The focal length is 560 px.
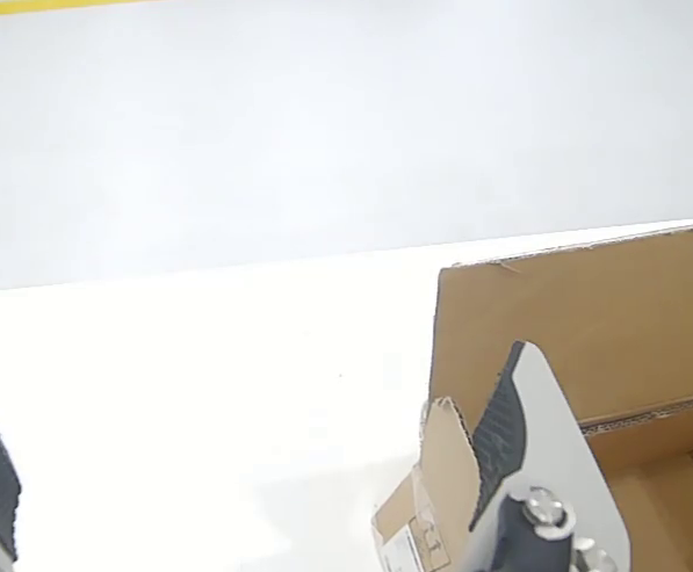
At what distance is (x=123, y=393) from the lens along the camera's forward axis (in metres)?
0.478

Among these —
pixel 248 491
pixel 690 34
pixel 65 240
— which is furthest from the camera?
pixel 690 34

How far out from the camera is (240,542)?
426 mm

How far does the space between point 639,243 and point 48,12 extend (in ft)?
7.148

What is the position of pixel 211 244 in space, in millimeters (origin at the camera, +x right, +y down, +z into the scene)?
(-334, -106, 1365)

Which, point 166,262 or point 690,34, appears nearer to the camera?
point 166,262

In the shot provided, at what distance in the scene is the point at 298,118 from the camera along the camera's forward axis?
1.685m

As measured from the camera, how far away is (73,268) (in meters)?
1.255

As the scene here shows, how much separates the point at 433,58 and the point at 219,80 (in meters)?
0.716

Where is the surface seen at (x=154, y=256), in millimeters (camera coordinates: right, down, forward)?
(-466, -74, 1312)

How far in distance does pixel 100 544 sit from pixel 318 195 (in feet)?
3.954

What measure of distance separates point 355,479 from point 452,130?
1455 mm

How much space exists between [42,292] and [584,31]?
7.227 feet

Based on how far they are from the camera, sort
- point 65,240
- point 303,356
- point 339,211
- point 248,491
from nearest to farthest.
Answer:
1. point 248,491
2. point 303,356
3. point 65,240
4. point 339,211

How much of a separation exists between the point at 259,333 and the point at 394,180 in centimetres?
112.6

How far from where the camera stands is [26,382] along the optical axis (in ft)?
1.535

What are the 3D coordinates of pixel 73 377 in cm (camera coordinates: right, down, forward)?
(-25.3, 8.5, 47.9)

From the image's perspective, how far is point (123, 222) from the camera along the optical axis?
4.459 ft

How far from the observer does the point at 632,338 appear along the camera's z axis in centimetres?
33.7

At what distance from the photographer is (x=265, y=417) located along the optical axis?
49.1 cm

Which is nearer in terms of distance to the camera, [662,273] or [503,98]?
[662,273]

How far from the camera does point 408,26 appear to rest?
6.751 ft

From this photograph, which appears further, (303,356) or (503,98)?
(503,98)
